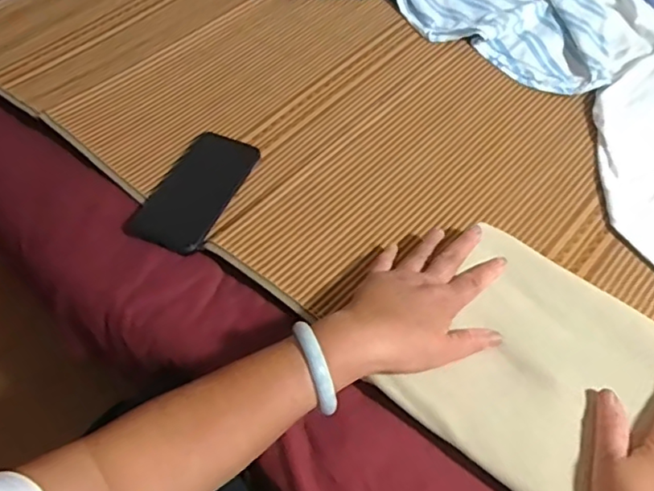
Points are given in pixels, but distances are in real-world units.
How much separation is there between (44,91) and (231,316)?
0.426 m

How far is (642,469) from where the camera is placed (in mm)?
428

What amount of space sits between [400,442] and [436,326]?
3.90 inches

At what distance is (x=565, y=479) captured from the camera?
443 millimetres

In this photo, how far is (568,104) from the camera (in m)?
0.738

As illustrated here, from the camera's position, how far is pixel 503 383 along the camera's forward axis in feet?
1.617

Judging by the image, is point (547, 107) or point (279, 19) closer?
point (547, 107)

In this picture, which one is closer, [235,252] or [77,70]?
[235,252]

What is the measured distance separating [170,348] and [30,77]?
0.463 metres

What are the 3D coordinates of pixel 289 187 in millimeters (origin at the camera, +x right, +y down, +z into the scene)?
(-43, -65, 662)

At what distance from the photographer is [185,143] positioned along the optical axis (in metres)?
0.699

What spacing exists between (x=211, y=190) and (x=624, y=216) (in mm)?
437

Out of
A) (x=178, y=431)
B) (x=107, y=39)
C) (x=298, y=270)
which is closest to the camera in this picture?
(x=178, y=431)

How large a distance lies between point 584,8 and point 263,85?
1.449 feet

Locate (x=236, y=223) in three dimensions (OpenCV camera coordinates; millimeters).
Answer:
(-97, -23, 626)

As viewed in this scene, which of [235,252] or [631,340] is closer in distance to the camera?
[631,340]

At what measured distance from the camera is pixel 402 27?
833 millimetres

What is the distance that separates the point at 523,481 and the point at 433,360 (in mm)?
108

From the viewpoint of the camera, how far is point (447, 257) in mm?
539

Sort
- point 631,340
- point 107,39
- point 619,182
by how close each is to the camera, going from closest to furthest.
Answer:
point 631,340
point 619,182
point 107,39

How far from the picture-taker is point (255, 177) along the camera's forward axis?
2.186ft

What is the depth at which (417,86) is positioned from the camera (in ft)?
2.496

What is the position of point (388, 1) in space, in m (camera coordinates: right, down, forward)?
(0.090, -0.355, 0.866)
